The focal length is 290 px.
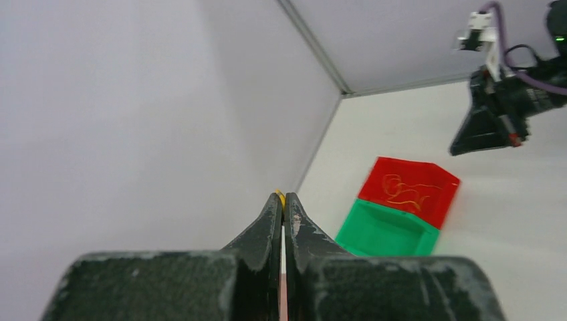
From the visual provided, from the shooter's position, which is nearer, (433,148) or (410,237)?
(410,237)

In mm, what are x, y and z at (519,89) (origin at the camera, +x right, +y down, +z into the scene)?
(271, -84, 335)

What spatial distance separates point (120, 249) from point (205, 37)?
0.541 meters

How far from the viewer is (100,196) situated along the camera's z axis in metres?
0.589

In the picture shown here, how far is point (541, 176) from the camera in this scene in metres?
0.540

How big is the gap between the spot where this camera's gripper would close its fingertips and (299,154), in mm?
835

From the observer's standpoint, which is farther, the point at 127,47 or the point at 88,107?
the point at 127,47

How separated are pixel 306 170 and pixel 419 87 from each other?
441 millimetres

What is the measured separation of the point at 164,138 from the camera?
67.5cm

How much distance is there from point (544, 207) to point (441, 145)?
24.7cm

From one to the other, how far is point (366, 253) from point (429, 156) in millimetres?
287

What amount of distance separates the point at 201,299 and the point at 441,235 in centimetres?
65.9

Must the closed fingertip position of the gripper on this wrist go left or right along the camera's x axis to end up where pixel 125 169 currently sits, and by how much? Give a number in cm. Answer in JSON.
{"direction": "left", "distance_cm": 34.9}

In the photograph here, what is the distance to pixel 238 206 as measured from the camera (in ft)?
2.687

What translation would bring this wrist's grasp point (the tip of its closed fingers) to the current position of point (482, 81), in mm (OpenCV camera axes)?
(240, -116, 201)

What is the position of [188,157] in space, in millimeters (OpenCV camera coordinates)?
(-246, -10, 717)

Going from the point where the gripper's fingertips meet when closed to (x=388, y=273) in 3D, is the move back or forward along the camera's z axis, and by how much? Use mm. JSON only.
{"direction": "back", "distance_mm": 117}

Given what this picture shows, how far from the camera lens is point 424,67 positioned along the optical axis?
0.895 metres

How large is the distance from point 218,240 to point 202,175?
18.3 cm

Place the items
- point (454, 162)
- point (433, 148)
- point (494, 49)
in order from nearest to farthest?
point (494, 49) → point (454, 162) → point (433, 148)

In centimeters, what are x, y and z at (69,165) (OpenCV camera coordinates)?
(-42.2, 0.8, 55.2)

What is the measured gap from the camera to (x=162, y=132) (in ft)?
2.204

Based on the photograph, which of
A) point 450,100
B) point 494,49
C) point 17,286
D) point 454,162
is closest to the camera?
point 494,49

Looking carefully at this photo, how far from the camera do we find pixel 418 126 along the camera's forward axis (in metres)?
0.787

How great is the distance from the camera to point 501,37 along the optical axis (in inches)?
13.32

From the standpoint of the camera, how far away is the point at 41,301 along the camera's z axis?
530 millimetres
